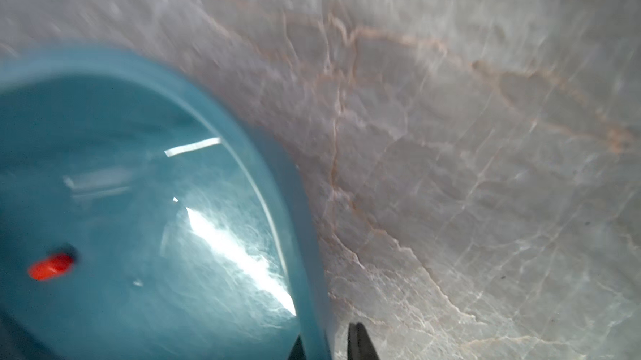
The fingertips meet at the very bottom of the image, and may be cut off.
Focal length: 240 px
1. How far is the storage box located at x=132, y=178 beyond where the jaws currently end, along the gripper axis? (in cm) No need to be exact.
5
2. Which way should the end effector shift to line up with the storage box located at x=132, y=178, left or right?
left
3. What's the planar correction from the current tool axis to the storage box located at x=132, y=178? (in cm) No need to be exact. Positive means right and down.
-10, -4
